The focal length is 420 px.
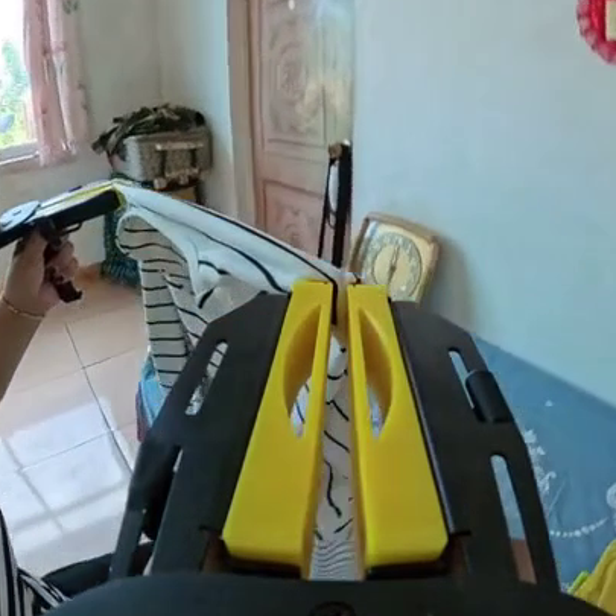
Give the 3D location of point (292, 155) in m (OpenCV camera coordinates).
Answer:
(-0.105, -0.971, 2.619)

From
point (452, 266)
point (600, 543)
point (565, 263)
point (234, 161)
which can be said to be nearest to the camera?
point (600, 543)

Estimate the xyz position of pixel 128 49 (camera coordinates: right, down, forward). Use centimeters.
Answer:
(-163.6, -228.2, 321.2)

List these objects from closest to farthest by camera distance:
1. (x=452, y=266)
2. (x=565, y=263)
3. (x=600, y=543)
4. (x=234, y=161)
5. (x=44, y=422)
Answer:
1. (x=600, y=543)
2. (x=565, y=263)
3. (x=452, y=266)
4. (x=44, y=422)
5. (x=234, y=161)

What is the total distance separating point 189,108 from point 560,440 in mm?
3482

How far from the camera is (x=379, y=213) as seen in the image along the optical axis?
78.05 inches

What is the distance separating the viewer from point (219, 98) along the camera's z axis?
2892 millimetres

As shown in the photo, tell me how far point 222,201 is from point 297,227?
2.740 ft

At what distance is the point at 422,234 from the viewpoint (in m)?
1.813

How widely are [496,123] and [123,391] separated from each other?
2540mm

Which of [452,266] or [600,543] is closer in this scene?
[600,543]

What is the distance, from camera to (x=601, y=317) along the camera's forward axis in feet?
4.347

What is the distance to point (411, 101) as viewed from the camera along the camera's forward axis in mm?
1674

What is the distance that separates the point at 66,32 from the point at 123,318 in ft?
8.077

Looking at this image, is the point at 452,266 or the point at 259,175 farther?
the point at 259,175

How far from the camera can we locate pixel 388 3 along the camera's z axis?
1560 millimetres

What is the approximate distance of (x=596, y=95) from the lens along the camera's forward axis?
1.092m

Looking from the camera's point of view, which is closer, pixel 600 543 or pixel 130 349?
pixel 600 543

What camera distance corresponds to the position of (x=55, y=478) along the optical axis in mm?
1959

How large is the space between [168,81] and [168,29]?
47.0 centimetres

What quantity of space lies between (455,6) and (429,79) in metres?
0.323

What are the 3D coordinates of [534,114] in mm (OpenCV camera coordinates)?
(802, -689, 1290)

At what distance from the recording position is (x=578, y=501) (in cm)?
104.2
